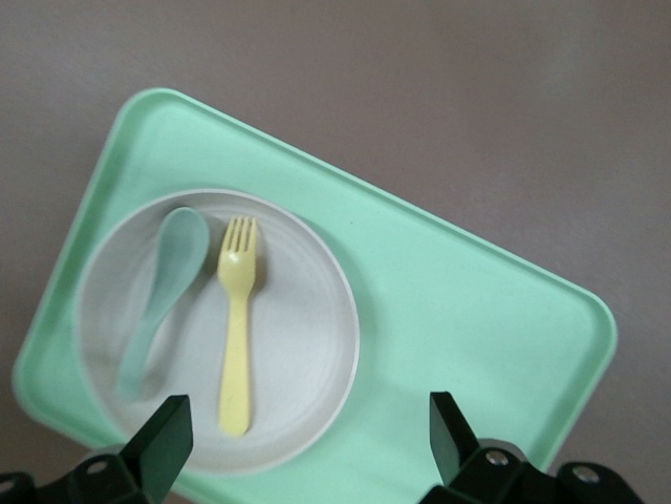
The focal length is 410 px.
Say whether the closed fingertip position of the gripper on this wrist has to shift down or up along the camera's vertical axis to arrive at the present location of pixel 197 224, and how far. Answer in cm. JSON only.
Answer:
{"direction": "up", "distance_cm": 8.0}

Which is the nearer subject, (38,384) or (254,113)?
(254,113)

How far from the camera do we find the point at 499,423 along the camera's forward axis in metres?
0.291

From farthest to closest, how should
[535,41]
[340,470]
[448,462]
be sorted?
[340,470] → [535,41] → [448,462]

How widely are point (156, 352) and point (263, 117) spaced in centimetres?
18.8

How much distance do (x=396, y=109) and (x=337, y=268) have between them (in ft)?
0.389

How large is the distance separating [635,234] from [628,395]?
114 mm

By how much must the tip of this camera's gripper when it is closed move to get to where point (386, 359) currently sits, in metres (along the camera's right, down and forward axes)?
(0.046, 0.017, 0.130)

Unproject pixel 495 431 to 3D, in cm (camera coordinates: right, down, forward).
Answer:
(11.4, 12.8, 29.2)

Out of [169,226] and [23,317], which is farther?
[23,317]

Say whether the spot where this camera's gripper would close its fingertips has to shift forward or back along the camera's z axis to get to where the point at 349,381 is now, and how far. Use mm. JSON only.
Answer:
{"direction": "forward", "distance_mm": 107}

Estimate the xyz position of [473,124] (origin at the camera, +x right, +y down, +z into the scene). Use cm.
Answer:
(9.4, -9.0, 28.0)

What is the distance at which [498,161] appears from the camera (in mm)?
281

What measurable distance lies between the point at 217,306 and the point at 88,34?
22.0 cm

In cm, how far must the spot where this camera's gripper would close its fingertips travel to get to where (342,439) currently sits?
15.8

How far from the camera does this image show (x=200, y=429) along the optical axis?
304 millimetres

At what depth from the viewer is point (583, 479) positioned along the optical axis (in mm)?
94

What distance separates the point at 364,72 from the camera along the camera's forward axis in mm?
283

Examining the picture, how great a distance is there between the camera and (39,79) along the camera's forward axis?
0.299 meters

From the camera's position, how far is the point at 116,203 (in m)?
0.297

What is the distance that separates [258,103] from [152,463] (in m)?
0.241

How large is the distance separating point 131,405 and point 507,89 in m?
0.352

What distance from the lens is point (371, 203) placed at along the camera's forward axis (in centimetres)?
28.7

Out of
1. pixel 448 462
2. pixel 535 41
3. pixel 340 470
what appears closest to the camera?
pixel 448 462

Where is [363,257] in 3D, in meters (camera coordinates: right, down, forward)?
(0.018, 0.003, 0.290)

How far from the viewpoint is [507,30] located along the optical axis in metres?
0.274

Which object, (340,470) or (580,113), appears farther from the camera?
(340,470)
